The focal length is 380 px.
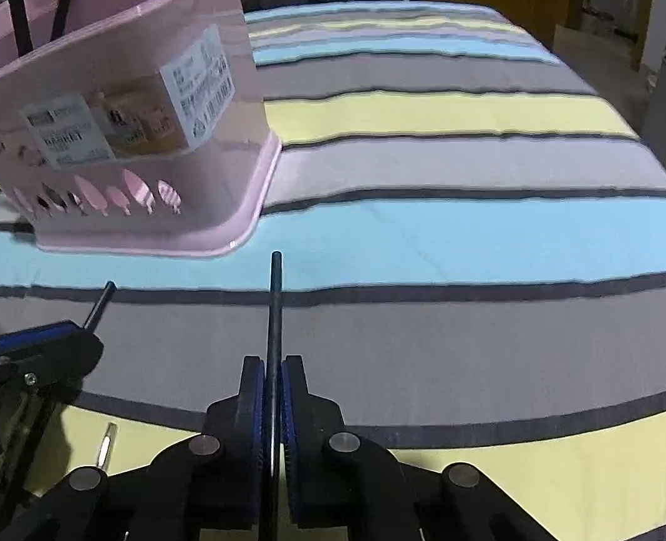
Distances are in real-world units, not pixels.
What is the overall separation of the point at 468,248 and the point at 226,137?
108mm

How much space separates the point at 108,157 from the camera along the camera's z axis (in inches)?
4.96

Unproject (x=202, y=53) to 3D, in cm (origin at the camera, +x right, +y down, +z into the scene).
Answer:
(-4.3, -7.8, 11.5)

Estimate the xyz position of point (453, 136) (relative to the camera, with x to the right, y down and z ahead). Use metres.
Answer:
(0.068, -0.072, 0.195)

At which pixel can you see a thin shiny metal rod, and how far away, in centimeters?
(107,444), 11.6 centimeters

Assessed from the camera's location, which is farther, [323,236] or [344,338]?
[323,236]

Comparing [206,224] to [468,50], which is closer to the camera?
[206,224]

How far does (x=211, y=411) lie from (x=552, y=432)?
109 millimetres

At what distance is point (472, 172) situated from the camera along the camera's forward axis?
0.577 feet

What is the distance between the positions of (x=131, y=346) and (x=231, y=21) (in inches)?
5.77

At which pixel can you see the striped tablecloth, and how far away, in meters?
(458,241), 0.152 meters

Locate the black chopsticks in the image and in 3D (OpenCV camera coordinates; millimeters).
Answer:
(274, 303), at (-22, 13, 145)

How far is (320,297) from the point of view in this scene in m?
0.14

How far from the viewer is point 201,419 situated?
12.2cm

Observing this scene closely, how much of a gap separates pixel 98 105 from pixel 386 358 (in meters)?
0.13

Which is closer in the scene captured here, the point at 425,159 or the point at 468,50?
the point at 425,159

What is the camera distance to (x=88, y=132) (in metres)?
0.12

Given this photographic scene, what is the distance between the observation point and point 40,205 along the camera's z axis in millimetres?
157

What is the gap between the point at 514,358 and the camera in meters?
0.12

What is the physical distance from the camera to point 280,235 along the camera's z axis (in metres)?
0.17
